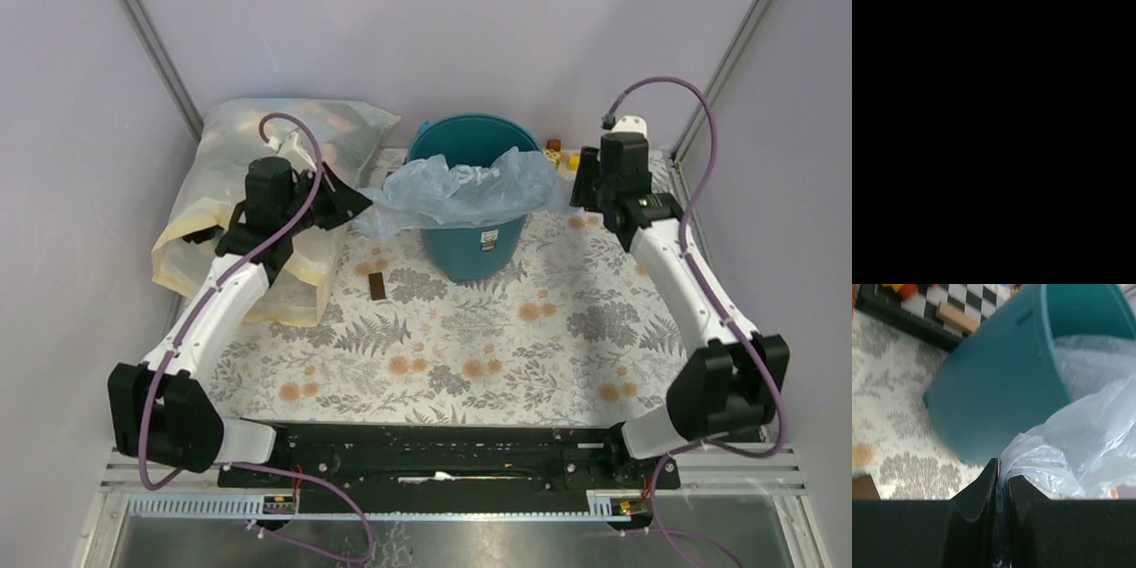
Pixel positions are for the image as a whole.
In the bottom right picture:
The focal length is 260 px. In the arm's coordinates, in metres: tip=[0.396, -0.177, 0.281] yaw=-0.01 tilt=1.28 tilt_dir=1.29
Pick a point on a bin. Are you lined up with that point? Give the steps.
Bin: at (991, 384)
Spot straight below the gripper: (1002, 460)
Gap right in the picture ≈ 0.050 m (as if seen from straight overhead; perspective puts the point's pixel left of the landing spot)
Gap up in the picture ≈ 0.097 m
Picture right, in the arm's axes = (cos(yaw), sin(yaw)) = (cos(-0.01), sin(-0.01)) = (1.000, -0.010)
Picture up, in the arm's axes = (-sin(yaw), cos(yaw)) = (0.010, 1.000)
Move = gap right · picture right + gap up · picture up = 0.050 · (1.000, -0.010) + 0.097 · (0.010, 1.000) = (0.051, 0.097) m
New position = tip + move = (0.396, -0.177) + (0.051, 0.097) = (0.447, -0.080) m
Length of the move = √(0.051² + 0.097²) = 0.110 m
Lined up (within 0.02 m)? 0.110 ≥ 0.02, so no
